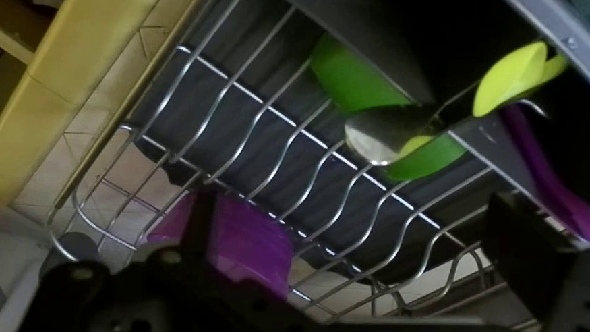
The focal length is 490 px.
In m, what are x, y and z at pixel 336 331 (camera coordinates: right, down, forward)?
(0.007, 0.028, 0.086)

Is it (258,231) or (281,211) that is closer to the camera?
(258,231)

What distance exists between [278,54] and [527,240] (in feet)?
0.746

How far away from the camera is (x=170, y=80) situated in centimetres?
35.2

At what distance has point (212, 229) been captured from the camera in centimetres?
13.5

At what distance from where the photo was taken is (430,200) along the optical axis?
406 millimetres

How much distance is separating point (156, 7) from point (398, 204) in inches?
9.59

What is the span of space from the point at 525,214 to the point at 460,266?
314 mm

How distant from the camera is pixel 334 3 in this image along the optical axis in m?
0.203

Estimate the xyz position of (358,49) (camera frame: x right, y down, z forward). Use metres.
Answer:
(0.025, -0.046, 0.199)

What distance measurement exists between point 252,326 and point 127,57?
0.360 metres

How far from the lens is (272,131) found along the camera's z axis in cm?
37.3

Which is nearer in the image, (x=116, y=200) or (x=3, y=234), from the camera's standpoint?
(x=116, y=200)

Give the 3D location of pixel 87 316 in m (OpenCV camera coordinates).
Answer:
(-0.040, 0.029, 0.093)

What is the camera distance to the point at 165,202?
458 mm

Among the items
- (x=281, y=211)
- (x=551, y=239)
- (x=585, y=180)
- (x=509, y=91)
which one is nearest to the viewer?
(x=551, y=239)

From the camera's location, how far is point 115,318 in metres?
0.108

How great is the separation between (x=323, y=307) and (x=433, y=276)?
13.2 cm

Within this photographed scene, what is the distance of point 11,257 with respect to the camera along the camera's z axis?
53.3 cm

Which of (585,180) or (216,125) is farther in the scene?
(216,125)

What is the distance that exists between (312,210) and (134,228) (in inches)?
7.03

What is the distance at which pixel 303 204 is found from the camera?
406 mm

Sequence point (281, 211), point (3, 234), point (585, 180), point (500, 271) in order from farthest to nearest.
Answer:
point (3, 234)
point (281, 211)
point (585, 180)
point (500, 271)
